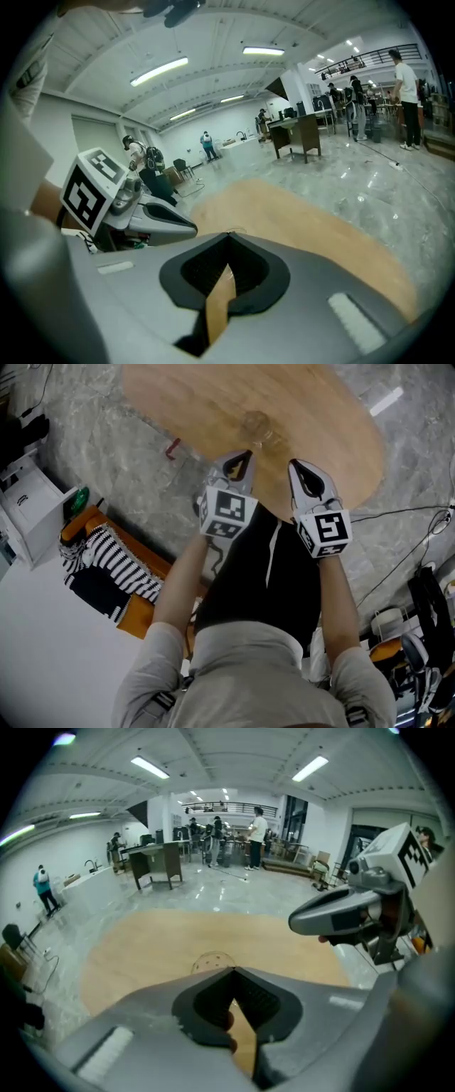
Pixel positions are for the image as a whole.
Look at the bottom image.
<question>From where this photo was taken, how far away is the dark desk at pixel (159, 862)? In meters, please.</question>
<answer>approximately 1.5 metres</answer>
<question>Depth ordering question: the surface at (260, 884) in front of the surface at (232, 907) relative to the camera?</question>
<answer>no</answer>
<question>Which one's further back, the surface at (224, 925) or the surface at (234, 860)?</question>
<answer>the surface at (234, 860)</answer>
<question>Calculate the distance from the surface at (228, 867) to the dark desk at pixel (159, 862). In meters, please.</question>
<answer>approximately 1.8 metres</answer>
